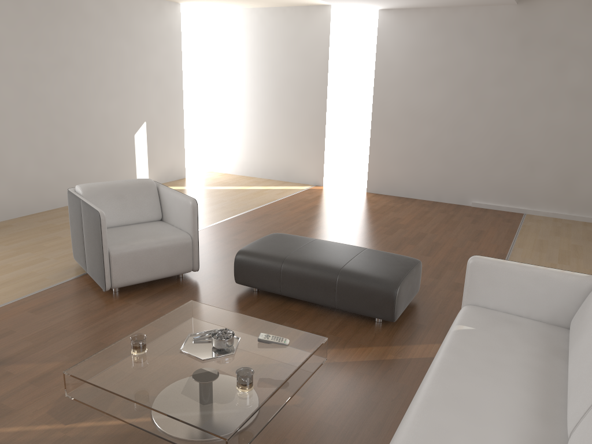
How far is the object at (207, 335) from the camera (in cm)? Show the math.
Endpoints: (194, 334), (218, 330)
True span ≈ 12.3 cm
Span in pixels = √((218 - 194)² + (334 - 330)²) = 24 px
Focal length ≈ 510 px
Distance from the camera = focal length × true span / span in pixels = 510 × 12.3 / 24 = 261.4 cm
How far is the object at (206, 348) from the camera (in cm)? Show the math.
Endpoints: (185, 340), (235, 353)
True span ≈ 25.8 cm
Span in pixels = √((235 - 185)² + (353 - 340)²) = 52 px
Distance from the camera = focal length × true span / span in pixels = 510 × 25.8 / 52 = 253.0 cm
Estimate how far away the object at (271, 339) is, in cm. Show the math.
Endpoints: (258, 336), (289, 343)
True span ≈ 16.0 cm
Span in pixels = √((289 - 258)² + (343 - 336)²) = 32 px
Distance from the camera = focal length × true span / span in pixels = 510 × 16.0 / 32 = 255.0 cm
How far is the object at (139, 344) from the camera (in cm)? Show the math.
Endpoints: (137, 333), (137, 355)
True span ≈ 10.7 cm
Span in pixels = 355 - 333 = 22 px
Distance from the camera = focal length × true span / span in pixels = 510 × 10.7 / 22 = 248.0 cm
